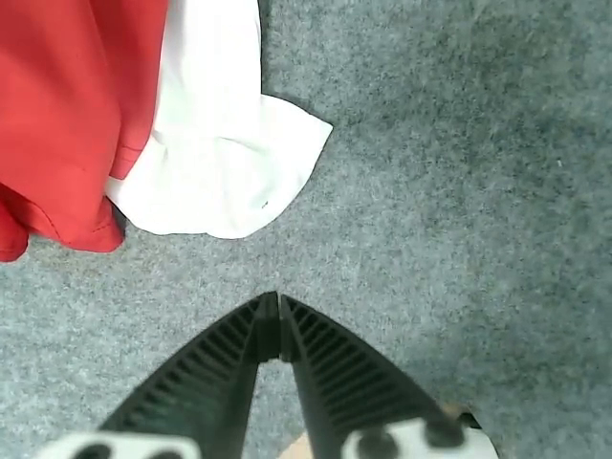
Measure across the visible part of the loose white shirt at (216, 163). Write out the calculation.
Real span: about 9.7 cm
Edges: (192, 233), (260, 38)
Apparent span = sqrt((260 - 192)^2 + (233 - 38)^2) = 207 px
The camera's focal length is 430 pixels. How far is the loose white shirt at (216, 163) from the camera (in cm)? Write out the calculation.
Depth = focal length * real span / apparent span = 430 * 9.7 / 207 = 20.1 cm
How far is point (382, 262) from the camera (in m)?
0.228
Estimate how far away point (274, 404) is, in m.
0.251
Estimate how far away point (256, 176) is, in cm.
20.4
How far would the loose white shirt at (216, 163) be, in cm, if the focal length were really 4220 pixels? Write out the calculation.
Depth = focal length * real span / apparent span = 4220 * 9.7 / 207 = 197.7 cm
